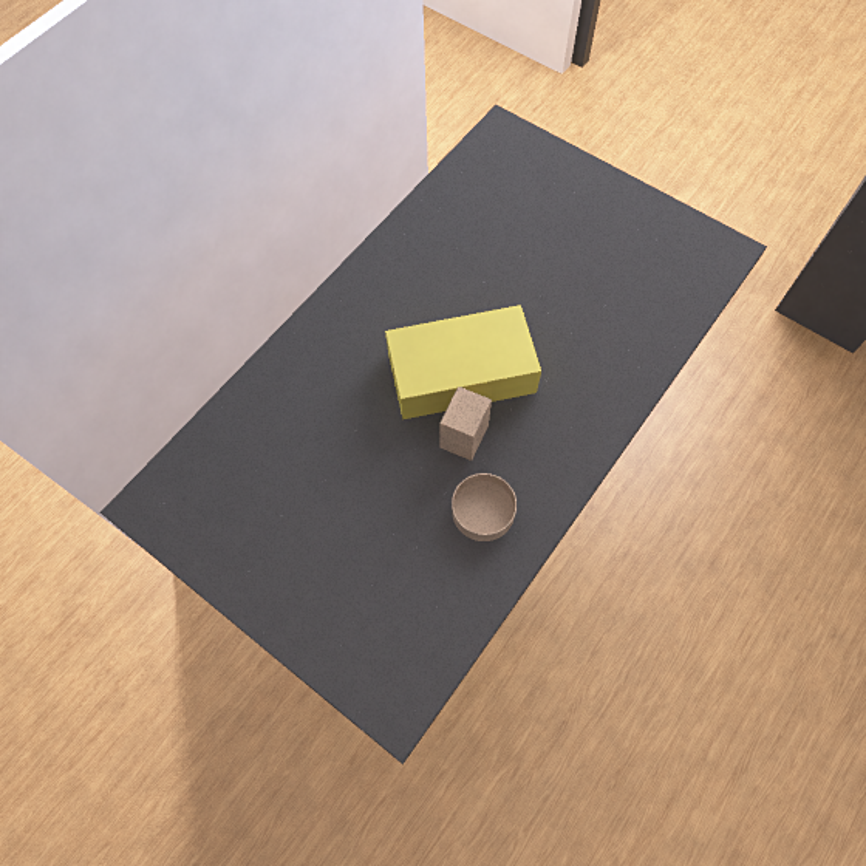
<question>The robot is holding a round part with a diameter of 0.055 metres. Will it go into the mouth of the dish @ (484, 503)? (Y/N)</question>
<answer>Y.</answer>
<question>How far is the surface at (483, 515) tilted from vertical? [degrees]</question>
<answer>90</answer>
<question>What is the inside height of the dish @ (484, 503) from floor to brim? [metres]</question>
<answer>0.024</answer>
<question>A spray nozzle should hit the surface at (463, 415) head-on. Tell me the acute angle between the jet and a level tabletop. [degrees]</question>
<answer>90</answer>
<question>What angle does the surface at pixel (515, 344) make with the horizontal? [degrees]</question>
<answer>0</answer>
